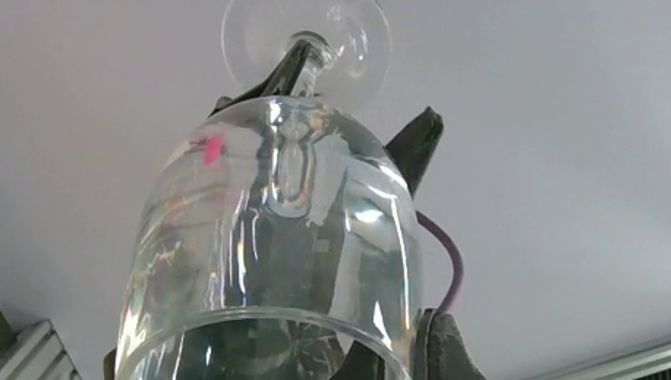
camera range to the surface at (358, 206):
155 mm
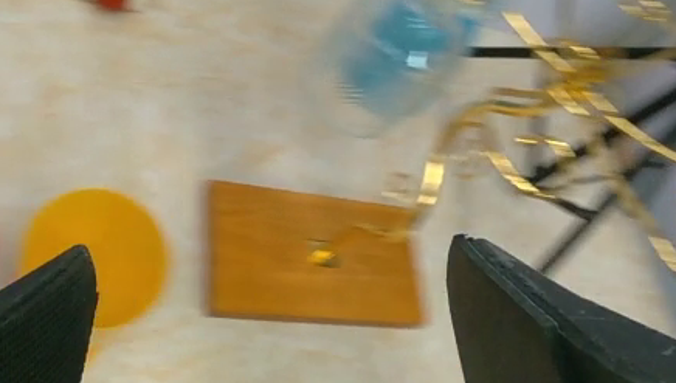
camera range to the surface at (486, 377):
126 mm
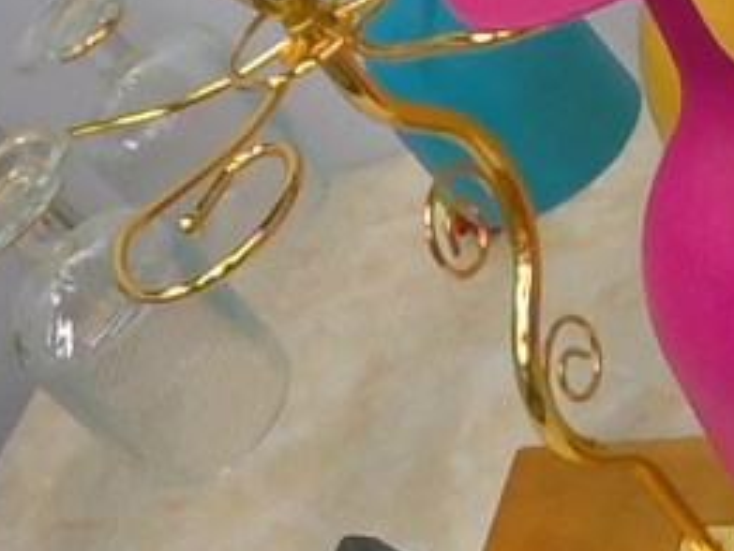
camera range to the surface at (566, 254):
761 mm
